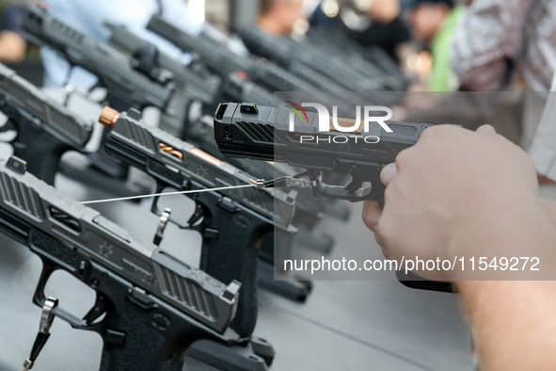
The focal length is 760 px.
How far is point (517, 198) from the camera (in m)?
0.397
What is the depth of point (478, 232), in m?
0.394
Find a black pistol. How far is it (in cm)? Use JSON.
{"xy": [318, 153], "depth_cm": 51.0}
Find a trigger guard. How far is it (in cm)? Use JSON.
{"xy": [341, 192], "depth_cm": 51.0}
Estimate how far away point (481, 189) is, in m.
0.401
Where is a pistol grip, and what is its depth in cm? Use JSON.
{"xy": [234, 258], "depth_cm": 68.4}
